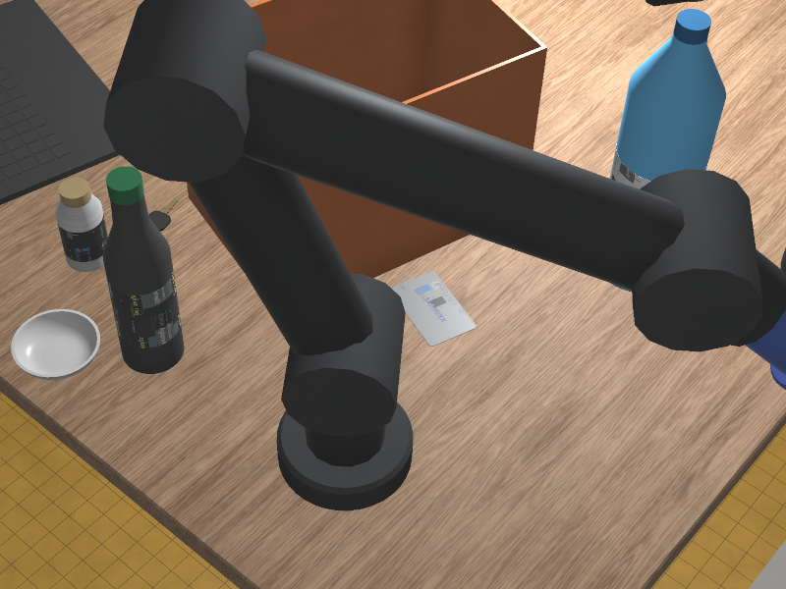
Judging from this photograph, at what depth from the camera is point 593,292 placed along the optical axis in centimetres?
138.8

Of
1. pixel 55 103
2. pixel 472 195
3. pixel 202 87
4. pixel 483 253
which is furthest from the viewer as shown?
pixel 55 103

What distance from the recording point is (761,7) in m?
1.707

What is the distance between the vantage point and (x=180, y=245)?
1.415m

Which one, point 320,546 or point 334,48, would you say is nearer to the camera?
point 320,546

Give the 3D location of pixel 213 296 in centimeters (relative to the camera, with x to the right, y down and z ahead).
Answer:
(-18.0, 0.2, 137.0)

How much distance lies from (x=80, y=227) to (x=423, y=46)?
0.431 m

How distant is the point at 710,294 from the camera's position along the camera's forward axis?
3.197ft

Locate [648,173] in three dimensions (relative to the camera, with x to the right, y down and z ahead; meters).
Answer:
(0.238, -0.113, 1.268)

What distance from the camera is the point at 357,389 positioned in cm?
108.7

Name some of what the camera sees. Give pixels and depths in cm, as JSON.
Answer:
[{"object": "card", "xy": [433, 308], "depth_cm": 136.7}]

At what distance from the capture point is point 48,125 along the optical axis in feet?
4.959

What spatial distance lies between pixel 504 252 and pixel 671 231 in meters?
0.447

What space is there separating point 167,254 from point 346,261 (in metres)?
0.204

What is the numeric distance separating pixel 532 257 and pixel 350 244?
0.204 meters

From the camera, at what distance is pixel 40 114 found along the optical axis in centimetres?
152.4

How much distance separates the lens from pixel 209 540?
46.73 inches

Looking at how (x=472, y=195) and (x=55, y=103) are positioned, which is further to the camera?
(x=55, y=103)
